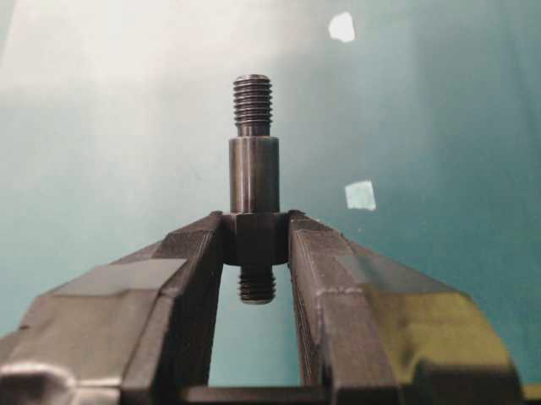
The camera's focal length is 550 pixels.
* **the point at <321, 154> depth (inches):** 9.5
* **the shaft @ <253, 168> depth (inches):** 6.2
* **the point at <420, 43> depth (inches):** 10.0
